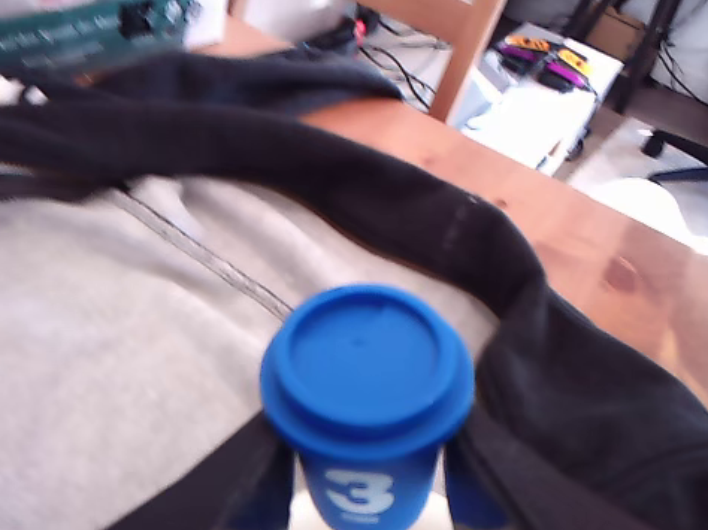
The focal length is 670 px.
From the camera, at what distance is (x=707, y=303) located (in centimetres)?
44.3

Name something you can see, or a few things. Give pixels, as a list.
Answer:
- blue coffee capsule (365, 402)

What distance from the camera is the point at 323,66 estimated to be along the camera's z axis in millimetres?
475

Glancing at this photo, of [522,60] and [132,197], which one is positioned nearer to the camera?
[132,197]

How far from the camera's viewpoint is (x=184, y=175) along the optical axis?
36.0 centimetres

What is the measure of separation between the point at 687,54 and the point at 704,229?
2.457 feet

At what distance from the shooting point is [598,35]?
2.15 metres

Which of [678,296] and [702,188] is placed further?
[702,188]

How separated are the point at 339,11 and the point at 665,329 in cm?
86.8

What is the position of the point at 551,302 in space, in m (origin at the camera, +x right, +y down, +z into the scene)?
(0.102, 0.019, 0.352)

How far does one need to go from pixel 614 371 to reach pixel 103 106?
27.8 cm

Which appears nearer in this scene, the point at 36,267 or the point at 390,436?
the point at 390,436

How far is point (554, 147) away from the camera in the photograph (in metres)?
1.26

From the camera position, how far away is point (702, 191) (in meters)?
2.02

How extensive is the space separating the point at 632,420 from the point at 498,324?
0.272ft

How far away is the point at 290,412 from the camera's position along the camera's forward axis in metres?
0.10

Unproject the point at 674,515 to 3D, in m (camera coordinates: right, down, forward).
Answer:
(0.130, 0.102, 0.281)

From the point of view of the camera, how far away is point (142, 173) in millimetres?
341
